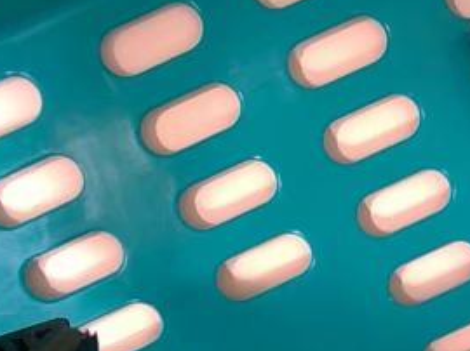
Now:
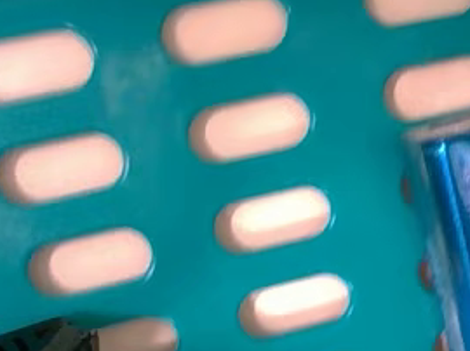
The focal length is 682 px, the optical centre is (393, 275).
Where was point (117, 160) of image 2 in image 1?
[234, 102]
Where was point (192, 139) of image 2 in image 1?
[292, 73]
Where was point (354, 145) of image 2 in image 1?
[428, 49]
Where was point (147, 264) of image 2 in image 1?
[273, 188]
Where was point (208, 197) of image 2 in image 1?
[314, 119]
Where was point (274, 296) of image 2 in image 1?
[384, 198]
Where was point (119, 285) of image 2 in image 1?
[253, 210]
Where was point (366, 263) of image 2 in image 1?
[458, 153]
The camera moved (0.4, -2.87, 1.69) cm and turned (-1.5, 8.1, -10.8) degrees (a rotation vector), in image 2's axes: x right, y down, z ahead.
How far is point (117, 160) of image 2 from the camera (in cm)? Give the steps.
Same point in image 1: (234, 102)
Lens distortion: small
Corrected for the turn = (234, 102) rotated by (1.5, -8.1, 10.8) degrees = (167, 38)
Parallax in y = 38 - 160 = -122 px
Pixels from centre = 38 - 275 = -237 px
Depth = (focal length · move down - pixels from centre · move ahead) / parallax = (682 · (-2.87) - (-237) · 1.69) / (-122) = (-1957.34 - (-400.53)) / (-122) = -1556.81 / (-122) = 12.8 cm
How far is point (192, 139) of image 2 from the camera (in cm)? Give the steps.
Same point in image 1: (292, 73)
Lens distortion: small
Corrected for the turn = (292, 73) rotated by (1.5, -8.1, 10.8) degrees = (233, 22)
Parallax in y = 22 - 139 = -117 px
Pixels from centre = 22 - 275 = -253 px
Depth = (focal length · move down - pixels from centre · move ahead) / parallax = (682 · (-2.87) - (-253) · 1.69) / (-117) = (-1957.34 - (-427.57)) / (-117) = -1529.77 / (-117) = 13.1 cm
